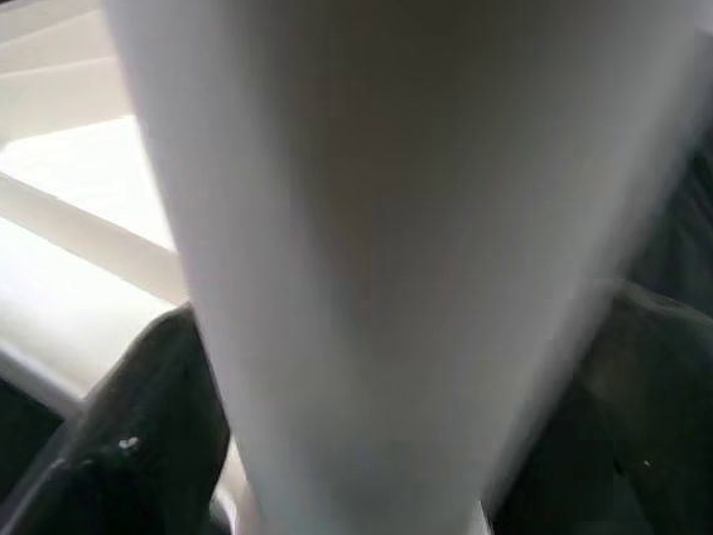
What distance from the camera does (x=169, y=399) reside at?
2.55 inches

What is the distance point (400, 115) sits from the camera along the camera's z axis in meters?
0.043

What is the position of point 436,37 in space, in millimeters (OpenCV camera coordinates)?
(6, -19, 41)

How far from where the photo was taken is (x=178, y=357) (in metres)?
0.067

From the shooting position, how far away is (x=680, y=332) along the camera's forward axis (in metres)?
0.065

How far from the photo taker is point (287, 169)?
52 millimetres

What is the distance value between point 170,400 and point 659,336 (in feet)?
0.211

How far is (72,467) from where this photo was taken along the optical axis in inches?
2.18

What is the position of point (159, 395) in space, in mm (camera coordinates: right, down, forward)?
(-24, 16, 63)

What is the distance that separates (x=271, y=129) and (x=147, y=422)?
1.47 inches

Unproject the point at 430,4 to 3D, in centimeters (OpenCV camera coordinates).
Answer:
(0.6, -2.1, 4.0)

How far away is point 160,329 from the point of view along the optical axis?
0.219 ft

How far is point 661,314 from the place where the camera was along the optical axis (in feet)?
0.216

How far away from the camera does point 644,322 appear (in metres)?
0.069

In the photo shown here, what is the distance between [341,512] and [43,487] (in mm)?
33

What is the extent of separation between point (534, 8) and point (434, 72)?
0.010 m

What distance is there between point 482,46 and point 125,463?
0.058 meters

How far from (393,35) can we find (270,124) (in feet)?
0.052
